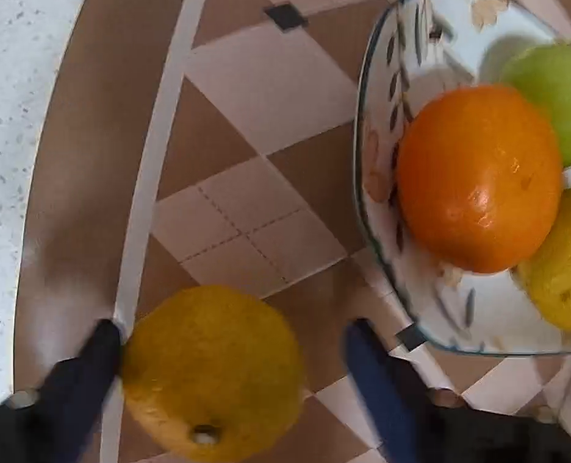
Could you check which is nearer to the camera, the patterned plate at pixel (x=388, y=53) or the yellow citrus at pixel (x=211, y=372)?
That would be the yellow citrus.
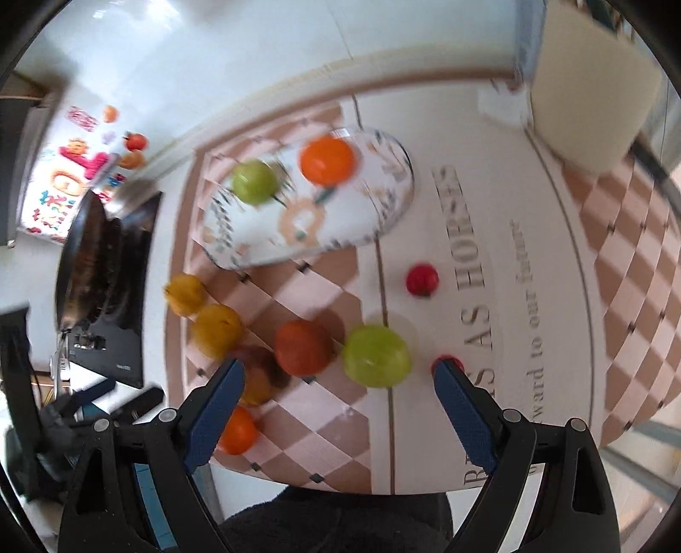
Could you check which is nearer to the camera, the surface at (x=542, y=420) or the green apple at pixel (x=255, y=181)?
That would be the surface at (x=542, y=420).
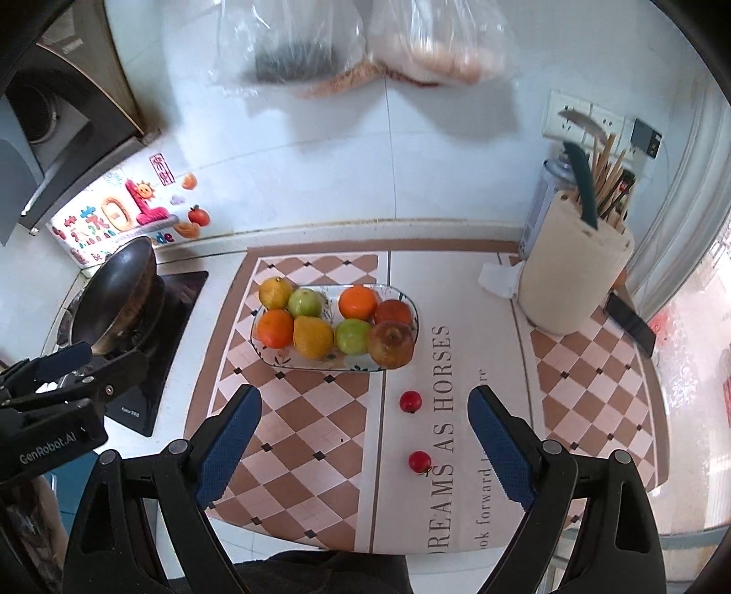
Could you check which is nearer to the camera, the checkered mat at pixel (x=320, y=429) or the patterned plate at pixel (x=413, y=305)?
That would be the checkered mat.
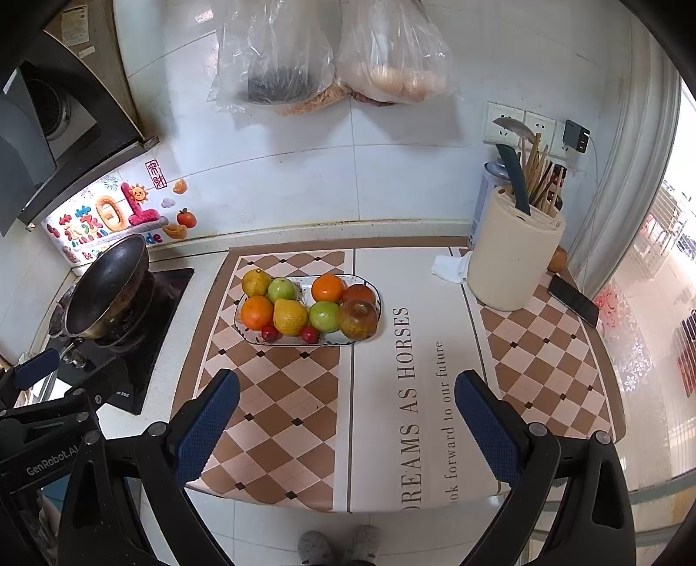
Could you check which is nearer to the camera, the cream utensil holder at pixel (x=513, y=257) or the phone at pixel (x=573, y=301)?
That would be the cream utensil holder.
